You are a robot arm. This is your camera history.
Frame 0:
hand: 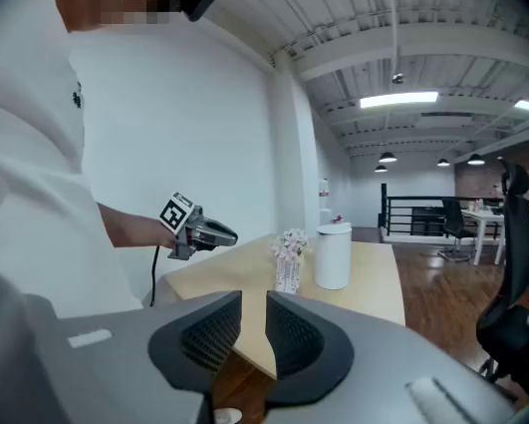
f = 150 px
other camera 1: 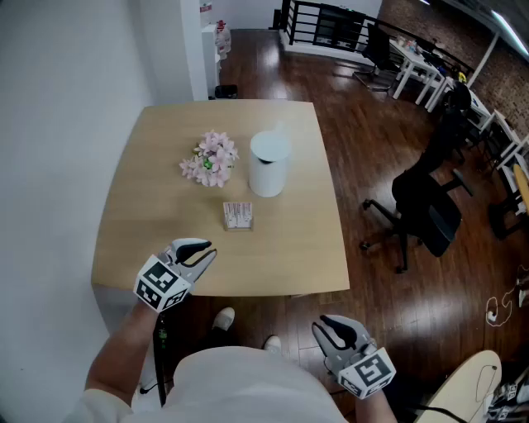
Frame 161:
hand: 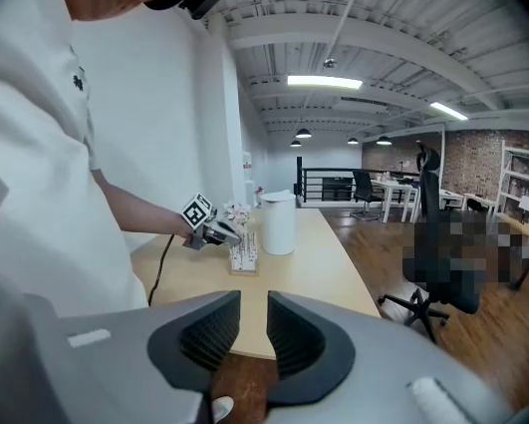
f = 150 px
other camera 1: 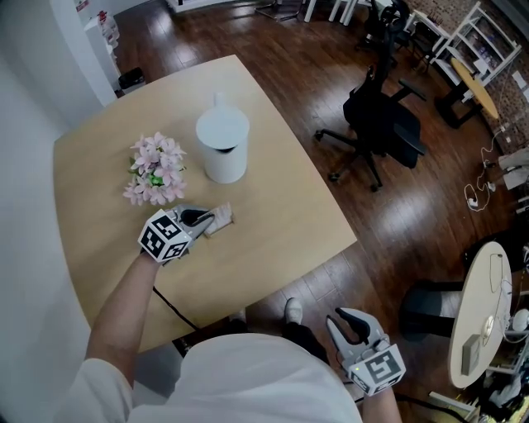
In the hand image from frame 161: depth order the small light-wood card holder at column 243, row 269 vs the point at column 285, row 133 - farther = The point at column 285, row 133.
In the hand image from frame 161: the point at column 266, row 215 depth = 0.56 metres.
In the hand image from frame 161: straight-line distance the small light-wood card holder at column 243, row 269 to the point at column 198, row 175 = 1.13 metres.
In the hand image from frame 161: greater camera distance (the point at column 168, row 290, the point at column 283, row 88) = The point at column 283, row 88.
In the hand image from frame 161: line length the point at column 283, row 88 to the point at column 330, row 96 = 1.40 metres.
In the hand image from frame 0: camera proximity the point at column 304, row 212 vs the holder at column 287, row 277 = The holder at column 287, row 277.
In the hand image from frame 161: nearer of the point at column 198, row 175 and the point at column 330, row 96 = The point at column 198, row 175.
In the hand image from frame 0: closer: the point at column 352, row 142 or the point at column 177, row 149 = The point at column 177, row 149.
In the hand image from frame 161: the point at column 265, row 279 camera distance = 0.46 metres.
